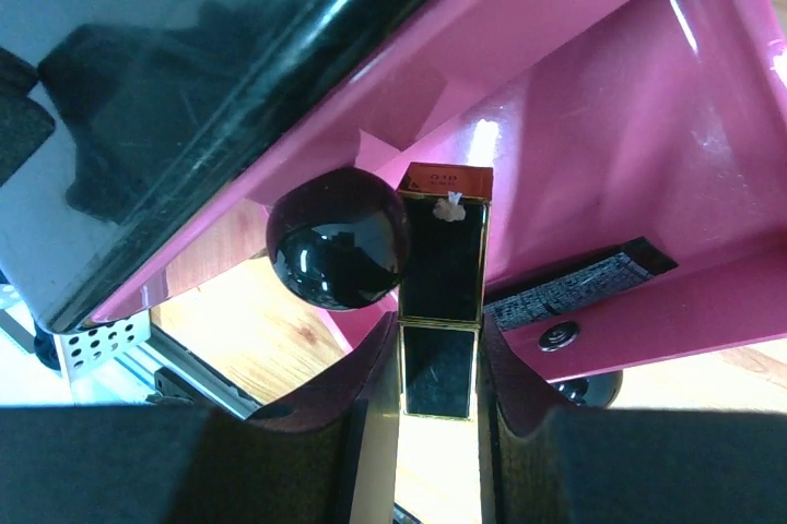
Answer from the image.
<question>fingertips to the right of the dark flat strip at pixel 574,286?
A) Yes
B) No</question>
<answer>B)</answer>
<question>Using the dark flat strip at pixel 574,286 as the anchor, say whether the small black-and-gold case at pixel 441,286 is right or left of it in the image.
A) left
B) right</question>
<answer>A)</answer>
